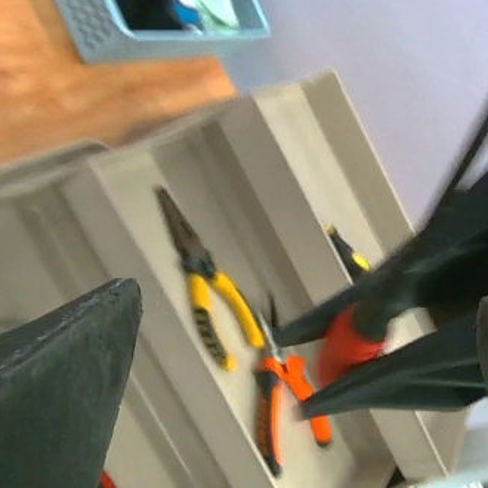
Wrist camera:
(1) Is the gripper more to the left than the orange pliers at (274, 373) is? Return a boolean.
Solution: False
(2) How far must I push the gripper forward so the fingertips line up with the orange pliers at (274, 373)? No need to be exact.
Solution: ~14 centimetres.
